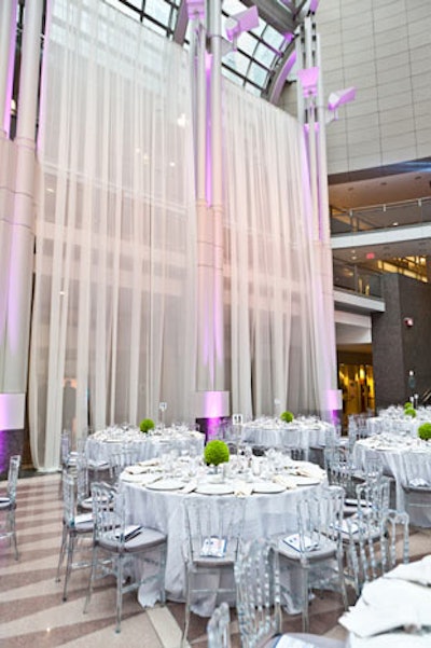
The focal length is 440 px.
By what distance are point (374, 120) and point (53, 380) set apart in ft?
46.4

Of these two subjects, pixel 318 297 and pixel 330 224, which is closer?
pixel 318 297

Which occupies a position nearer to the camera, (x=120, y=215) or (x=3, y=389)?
(x=3, y=389)

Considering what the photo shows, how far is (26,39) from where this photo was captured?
24.9 feet

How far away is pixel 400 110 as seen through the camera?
15.2 m

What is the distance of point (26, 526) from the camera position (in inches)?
187

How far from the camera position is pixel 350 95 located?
42.6 ft

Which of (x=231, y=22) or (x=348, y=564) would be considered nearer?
(x=348, y=564)

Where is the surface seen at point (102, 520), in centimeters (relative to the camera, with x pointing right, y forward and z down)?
(-80, 317, 140)

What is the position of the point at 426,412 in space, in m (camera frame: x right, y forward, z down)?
(4.62, 9.75, 1.94)

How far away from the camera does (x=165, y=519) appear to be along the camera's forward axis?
3236 mm

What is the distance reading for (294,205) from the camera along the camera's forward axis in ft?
41.1

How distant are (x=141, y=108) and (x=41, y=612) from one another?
357 inches

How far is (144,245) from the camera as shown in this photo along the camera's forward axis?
29.9ft

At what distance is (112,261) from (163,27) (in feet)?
29.7

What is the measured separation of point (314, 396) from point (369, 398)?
6.60 m

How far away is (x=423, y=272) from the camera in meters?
17.2

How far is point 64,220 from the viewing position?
26.0ft

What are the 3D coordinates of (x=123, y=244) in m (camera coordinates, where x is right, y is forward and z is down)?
(-1.81, 8.73, -1.57)

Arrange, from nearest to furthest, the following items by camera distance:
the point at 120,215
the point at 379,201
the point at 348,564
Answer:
the point at 348,564 → the point at 120,215 → the point at 379,201

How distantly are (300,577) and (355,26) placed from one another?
18.3 meters

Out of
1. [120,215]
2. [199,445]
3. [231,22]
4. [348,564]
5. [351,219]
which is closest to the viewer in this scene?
[348,564]

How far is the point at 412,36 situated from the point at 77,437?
54.3 feet
